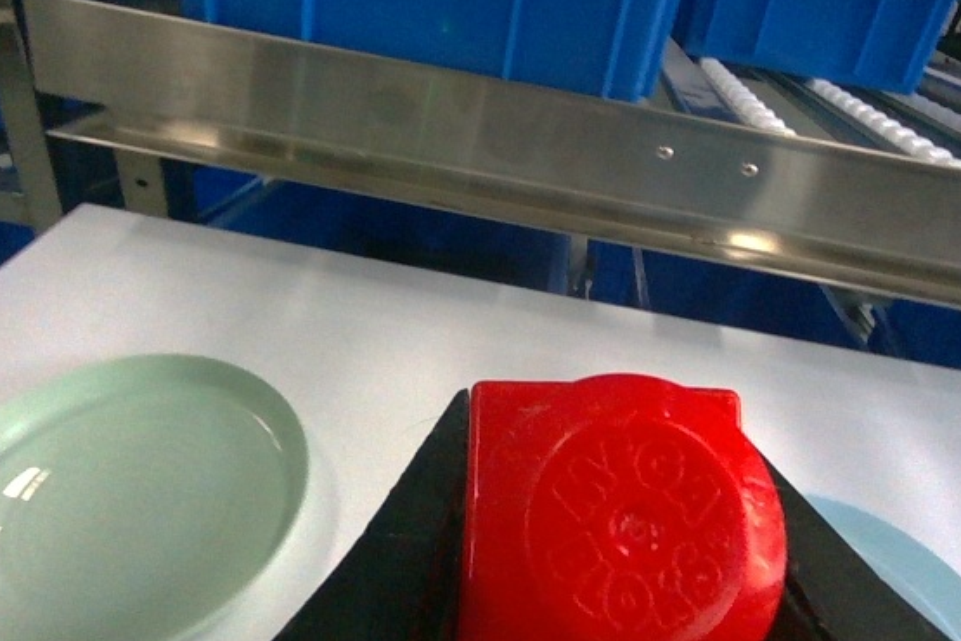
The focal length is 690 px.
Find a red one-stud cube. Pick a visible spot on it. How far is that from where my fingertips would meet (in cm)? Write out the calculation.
Where the fingertips would meet: pixel (579, 414), depth ~ 10.1 cm
Red one-stud cube: pixel (629, 513), depth ~ 6.6 cm
Forward = object depth - fingertip depth = 6.6 - 10.1 = -3.5 cm
Right of the fingertips ~ 0.2 cm
Down from the fingertips ~ 0.2 cm
Distance = sqrt(forward**2 + right**2 + down**2) = sqrt((-3.5)**2 + 0.2**2 + 0.2**2) = 3.5 cm
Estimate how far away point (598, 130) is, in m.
0.455
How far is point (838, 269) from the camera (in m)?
0.493
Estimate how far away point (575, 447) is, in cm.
7.1
